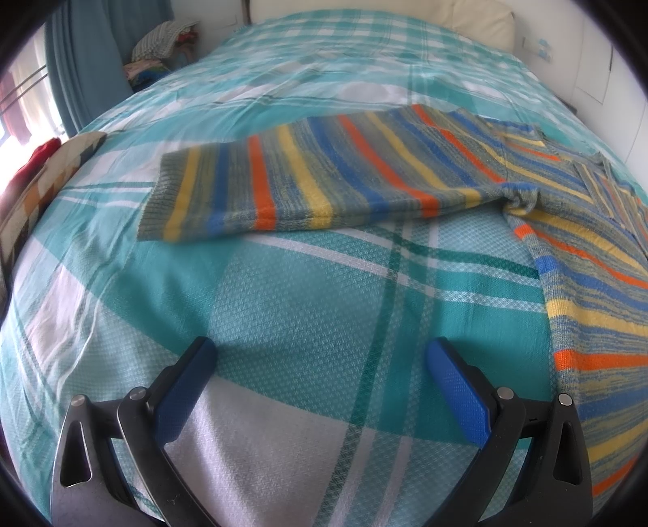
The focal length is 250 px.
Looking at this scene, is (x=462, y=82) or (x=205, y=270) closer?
(x=205, y=270)

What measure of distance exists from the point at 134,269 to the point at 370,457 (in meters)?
0.151

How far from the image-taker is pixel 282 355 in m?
0.092

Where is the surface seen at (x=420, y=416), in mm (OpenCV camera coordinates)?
(37, 54, 75)

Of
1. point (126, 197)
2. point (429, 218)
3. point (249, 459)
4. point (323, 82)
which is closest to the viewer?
point (249, 459)

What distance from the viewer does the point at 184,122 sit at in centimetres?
23.9

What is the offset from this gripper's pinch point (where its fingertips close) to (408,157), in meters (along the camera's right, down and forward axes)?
(0.062, -0.113, 0.027)

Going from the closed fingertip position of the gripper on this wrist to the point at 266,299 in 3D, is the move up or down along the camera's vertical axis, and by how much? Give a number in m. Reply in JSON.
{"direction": "up", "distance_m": 0.021}

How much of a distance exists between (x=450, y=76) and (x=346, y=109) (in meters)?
0.304

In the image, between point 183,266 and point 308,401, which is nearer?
point 308,401

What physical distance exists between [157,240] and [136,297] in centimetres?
3.7

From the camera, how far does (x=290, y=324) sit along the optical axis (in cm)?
9.9

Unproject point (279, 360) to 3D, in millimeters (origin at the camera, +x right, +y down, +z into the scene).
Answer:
(-16, 35, 90)

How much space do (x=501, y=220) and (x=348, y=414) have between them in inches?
5.37

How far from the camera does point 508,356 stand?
81 millimetres

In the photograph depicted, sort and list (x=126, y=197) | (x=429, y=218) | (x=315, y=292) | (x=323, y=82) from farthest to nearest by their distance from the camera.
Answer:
(x=323, y=82), (x=126, y=197), (x=429, y=218), (x=315, y=292)

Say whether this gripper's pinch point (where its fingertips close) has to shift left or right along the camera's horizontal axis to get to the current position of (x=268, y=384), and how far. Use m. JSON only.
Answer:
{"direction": "left", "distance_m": 0.019}

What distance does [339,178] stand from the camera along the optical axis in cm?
14.5

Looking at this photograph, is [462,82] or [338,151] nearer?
[338,151]

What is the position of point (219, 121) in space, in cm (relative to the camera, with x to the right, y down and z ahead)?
(-10.6, -15.5, 21.7)

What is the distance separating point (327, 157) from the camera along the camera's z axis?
0.526 ft

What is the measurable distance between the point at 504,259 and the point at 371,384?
9.5 centimetres

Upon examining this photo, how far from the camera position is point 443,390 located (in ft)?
0.253

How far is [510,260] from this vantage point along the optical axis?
107mm

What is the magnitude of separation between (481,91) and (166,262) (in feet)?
1.577

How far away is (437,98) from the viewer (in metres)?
0.235

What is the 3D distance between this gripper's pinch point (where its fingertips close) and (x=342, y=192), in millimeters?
79
